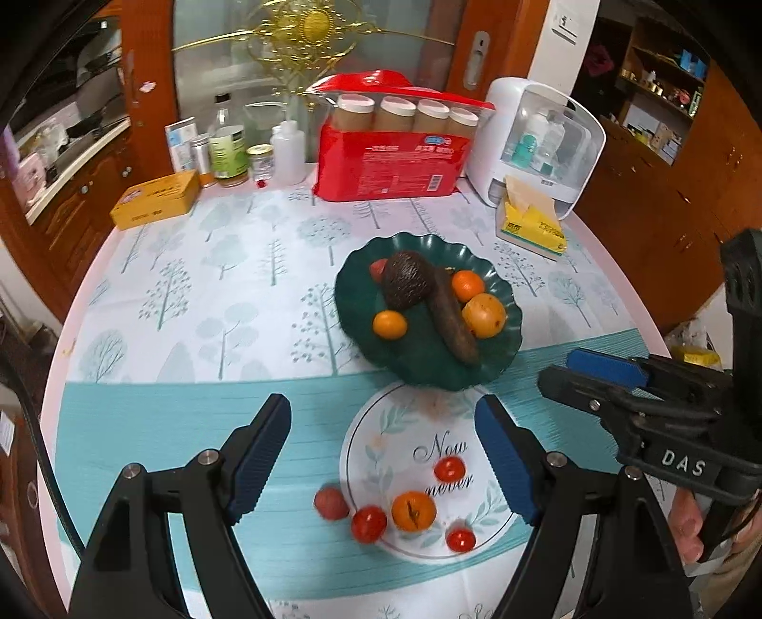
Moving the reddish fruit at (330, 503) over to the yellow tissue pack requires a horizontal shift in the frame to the right.
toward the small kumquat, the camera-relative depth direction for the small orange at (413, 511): farther
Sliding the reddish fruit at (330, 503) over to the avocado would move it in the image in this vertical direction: up.
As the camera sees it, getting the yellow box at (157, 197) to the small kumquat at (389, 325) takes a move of 41.1 centimetres to the right, 22.9 centimetres down and 6.9 centimetres back.
